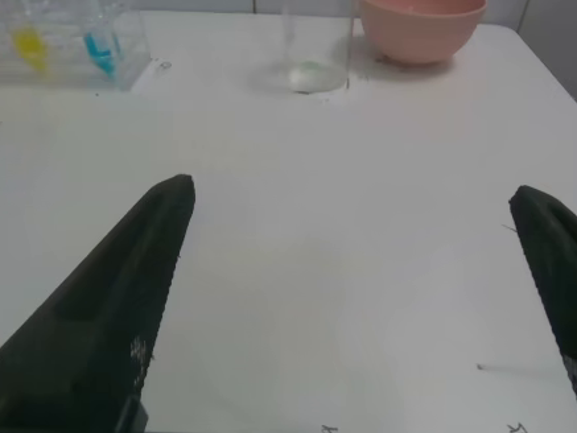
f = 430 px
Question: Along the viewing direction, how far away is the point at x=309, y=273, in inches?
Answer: 11.0

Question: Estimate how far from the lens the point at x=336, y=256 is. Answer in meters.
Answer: 0.289

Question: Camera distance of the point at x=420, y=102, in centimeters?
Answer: 44.6

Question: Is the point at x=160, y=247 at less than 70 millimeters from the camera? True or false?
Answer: false

